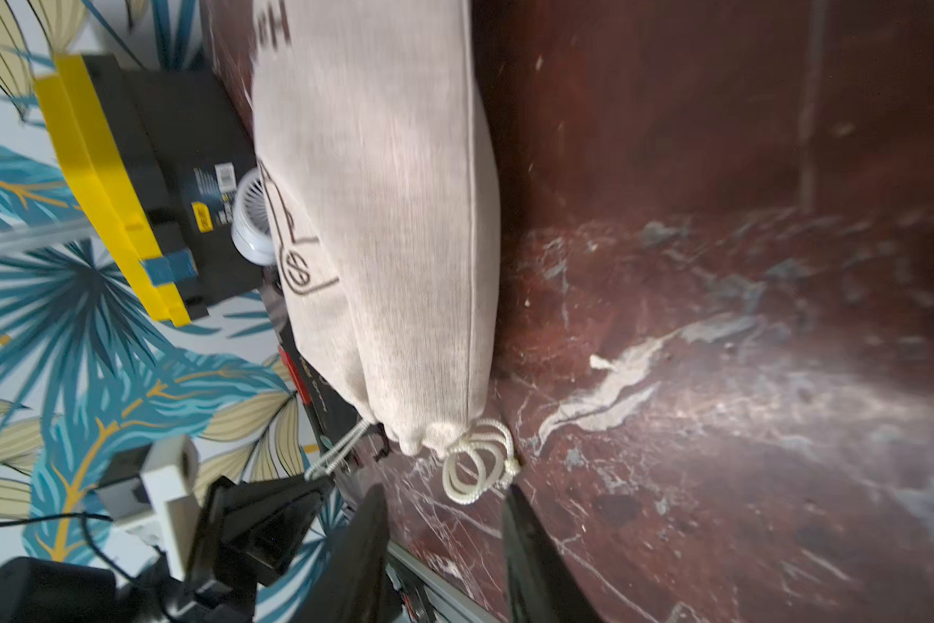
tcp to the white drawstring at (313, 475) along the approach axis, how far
14.2 cm
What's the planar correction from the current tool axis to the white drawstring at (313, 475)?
Left 10.8 cm and down 16.8 cm
